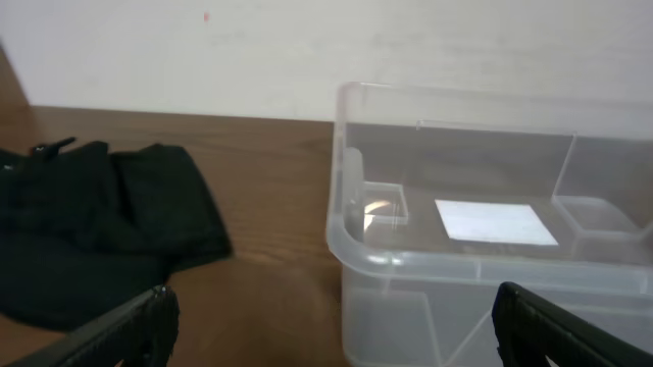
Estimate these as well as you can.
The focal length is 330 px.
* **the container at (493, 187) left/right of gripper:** right
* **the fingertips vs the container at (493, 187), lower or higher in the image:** lower
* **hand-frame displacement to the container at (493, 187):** right 21.4 cm; down 12.0 cm; forward 31.3 cm
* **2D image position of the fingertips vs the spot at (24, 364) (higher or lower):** higher
